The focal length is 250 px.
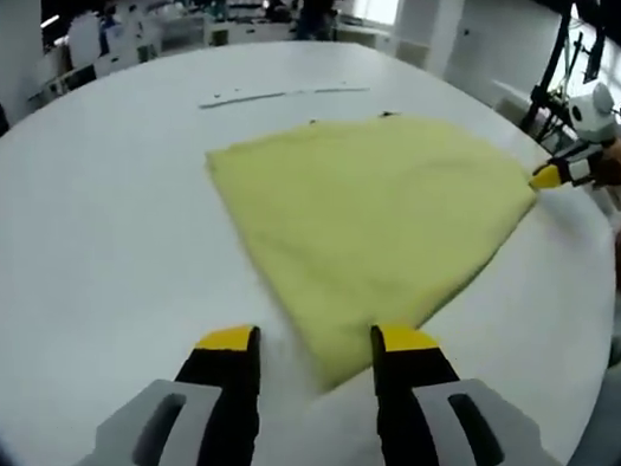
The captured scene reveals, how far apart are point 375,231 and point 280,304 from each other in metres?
0.08

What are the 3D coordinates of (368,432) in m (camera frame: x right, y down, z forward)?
(0.028, 0.100, 0.094)

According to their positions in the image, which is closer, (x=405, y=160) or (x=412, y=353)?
(x=412, y=353)

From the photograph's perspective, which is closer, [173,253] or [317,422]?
[317,422]

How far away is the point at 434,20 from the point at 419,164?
14.552 ft

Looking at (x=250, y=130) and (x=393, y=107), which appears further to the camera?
(x=393, y=107)

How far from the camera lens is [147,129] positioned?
252mm

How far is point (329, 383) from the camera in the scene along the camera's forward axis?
4.34 inches

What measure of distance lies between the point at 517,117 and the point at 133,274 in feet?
7.51

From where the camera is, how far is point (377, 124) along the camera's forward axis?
285 millimetres

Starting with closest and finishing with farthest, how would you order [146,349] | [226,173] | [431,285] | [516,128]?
[146,349] < [431,285] < [226,173] < [516,128]

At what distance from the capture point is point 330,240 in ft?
0.53

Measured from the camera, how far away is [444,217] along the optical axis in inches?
7.38

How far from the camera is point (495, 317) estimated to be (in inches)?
5.36

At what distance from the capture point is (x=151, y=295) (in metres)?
0.13

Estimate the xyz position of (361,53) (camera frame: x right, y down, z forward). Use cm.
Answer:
(17.0, -60.3, 67.9)

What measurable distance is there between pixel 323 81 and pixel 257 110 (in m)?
0.19

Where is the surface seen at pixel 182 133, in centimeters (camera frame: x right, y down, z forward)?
(-14.8, -11.4, 24.7)

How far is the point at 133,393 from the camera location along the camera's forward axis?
0.290 ft

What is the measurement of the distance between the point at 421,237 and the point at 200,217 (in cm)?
16.3

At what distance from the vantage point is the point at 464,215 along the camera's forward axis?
0.19 m

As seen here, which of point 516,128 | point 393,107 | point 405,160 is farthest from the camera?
point 516,128

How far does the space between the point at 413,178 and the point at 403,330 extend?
0.16 metres
